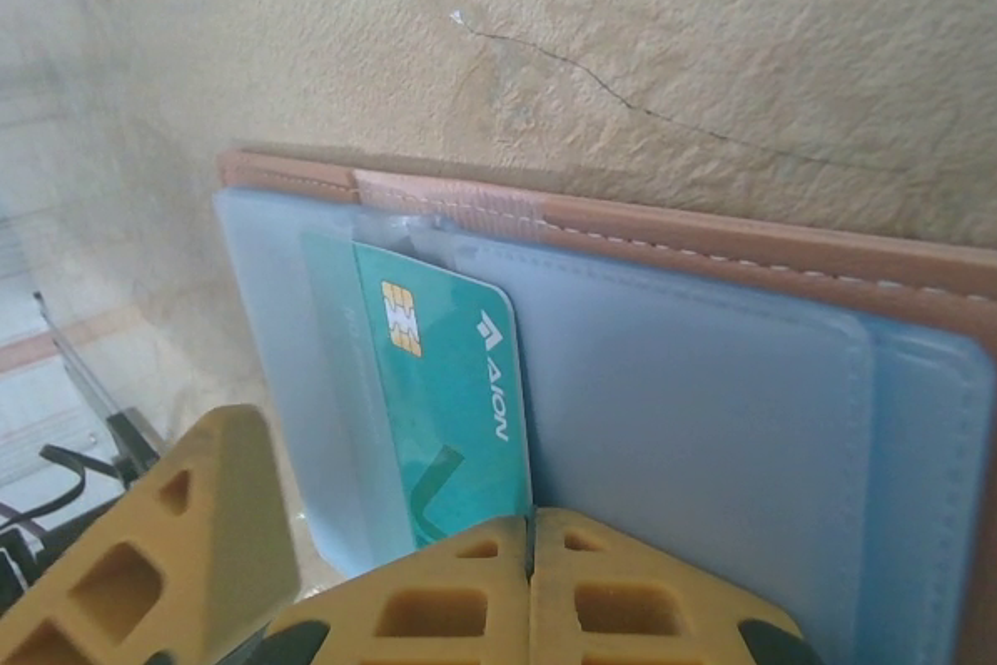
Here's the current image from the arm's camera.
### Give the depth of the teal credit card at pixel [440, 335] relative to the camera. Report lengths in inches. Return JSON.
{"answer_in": 3.7}

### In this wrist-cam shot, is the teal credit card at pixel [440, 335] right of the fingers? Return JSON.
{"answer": false}

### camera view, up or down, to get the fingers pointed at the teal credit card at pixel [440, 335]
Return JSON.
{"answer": "up"}

